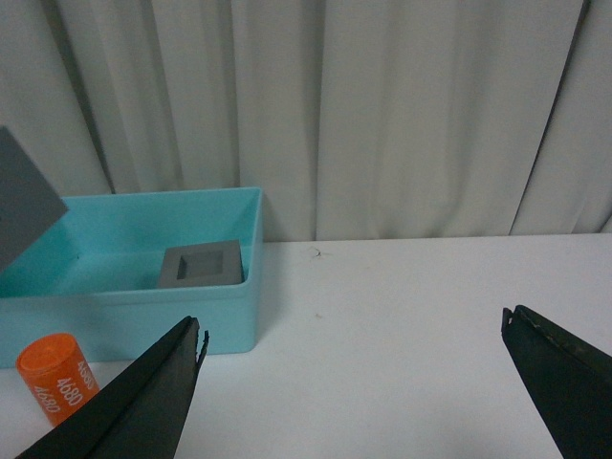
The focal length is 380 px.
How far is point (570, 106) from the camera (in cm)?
49.1
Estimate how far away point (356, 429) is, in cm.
34.8
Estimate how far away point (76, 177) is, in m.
0.553
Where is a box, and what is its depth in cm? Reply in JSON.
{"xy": [83, 282], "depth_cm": 54.0}
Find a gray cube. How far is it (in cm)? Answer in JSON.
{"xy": [213, 263], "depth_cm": 45.0}
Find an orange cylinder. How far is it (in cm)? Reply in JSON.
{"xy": [52, 365], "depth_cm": 31.5}
